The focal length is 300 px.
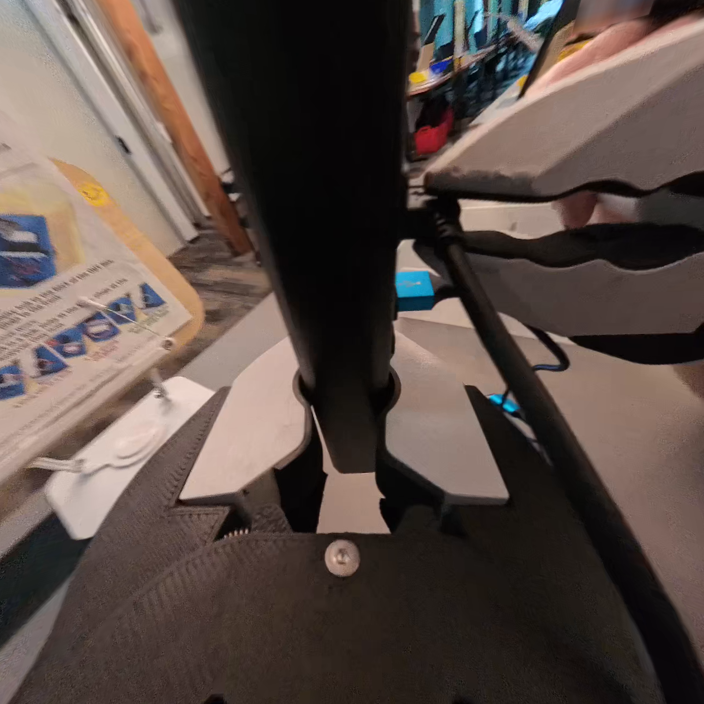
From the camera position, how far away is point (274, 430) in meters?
0.078

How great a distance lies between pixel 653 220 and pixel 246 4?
0.406 feet

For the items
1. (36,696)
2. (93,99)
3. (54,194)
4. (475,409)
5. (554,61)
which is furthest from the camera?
(93,99)

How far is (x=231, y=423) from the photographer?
0.080 m

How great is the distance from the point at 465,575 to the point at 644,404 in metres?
0.382

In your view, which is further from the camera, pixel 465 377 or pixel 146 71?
pixel 146 71

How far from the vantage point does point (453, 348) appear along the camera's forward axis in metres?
0.427

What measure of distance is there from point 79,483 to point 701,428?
0.723 meters

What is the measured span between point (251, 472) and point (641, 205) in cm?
14.2

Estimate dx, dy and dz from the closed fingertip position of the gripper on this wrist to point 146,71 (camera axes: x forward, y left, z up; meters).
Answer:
(1.945, 1.453, 1.973)

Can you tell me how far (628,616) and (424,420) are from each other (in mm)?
48

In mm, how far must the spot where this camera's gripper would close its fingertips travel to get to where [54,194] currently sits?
374

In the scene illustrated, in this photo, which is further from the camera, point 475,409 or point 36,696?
point 475,409

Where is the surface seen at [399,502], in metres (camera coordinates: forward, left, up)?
(0.075, -0.012, -0.038)

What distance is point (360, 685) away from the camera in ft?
0.124

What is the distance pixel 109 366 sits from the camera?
12.70 inches

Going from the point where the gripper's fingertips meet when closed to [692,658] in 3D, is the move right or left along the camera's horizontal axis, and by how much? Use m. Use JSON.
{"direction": "right", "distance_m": 0.052}

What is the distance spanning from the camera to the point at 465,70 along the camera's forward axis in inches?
153.56

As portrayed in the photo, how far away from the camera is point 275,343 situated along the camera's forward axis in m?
0.548

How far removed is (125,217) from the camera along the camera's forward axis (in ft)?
1.142

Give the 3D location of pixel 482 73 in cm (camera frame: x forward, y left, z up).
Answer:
(456.6, -201.5, 431.1)

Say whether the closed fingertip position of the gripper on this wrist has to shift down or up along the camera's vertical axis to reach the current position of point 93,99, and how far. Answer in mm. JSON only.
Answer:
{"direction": "up", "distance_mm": 2397}

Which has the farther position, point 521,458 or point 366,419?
point 366,419

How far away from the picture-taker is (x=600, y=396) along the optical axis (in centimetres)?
32.3

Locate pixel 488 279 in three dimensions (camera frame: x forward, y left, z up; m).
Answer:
(0.075, -0.035, 0.018)

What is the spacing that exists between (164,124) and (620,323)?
3.230m

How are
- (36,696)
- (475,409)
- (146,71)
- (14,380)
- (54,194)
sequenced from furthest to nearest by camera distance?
(146,71), (54,194), (14,380), (475,409), (36,696)
